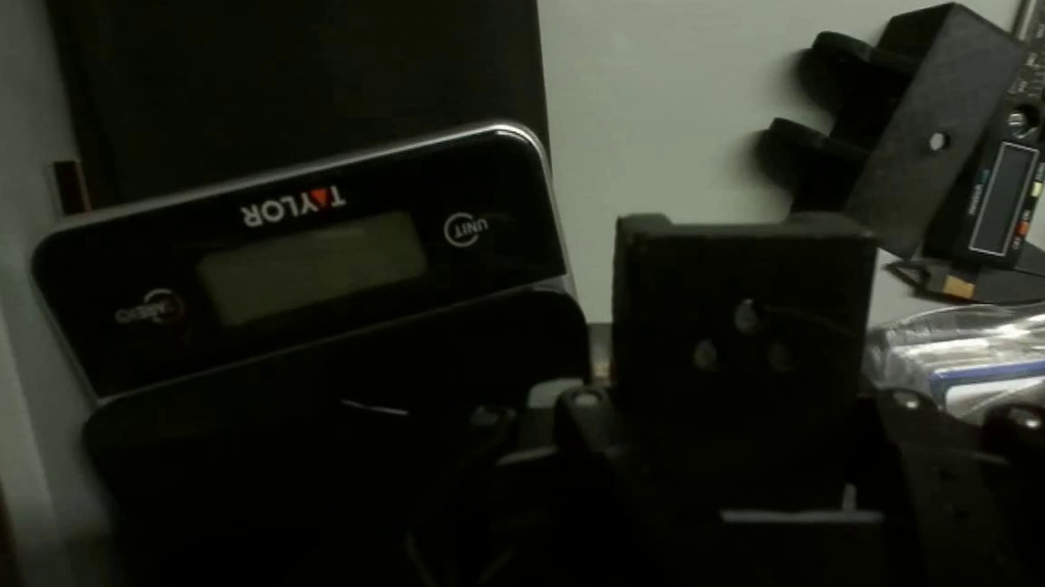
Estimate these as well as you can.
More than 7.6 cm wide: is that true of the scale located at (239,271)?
Nope.

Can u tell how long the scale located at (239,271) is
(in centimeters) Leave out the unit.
14.5

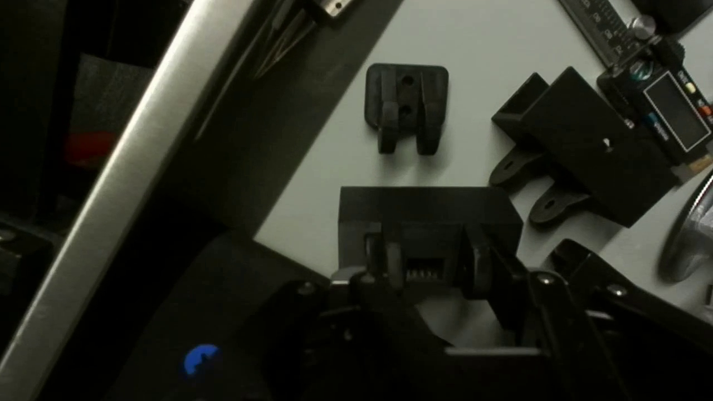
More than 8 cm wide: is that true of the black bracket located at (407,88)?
Nope.

